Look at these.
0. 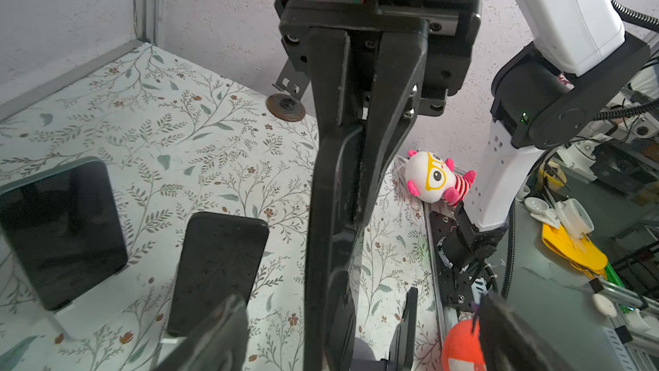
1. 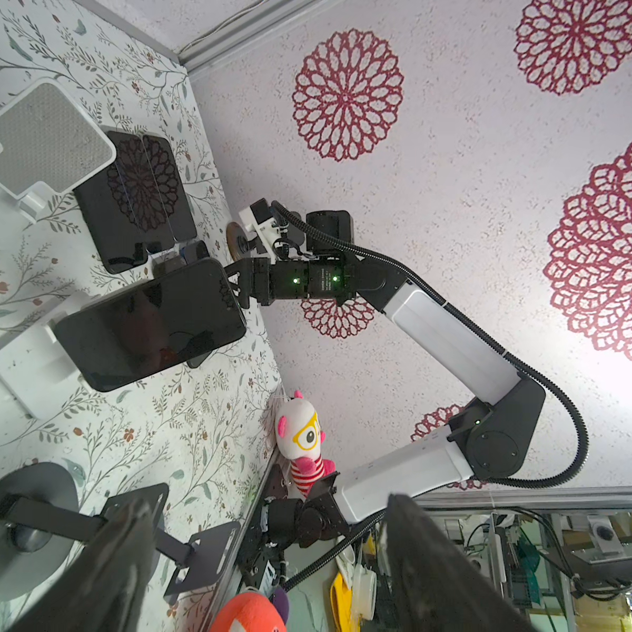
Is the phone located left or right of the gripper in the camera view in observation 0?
left
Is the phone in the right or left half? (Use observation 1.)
left
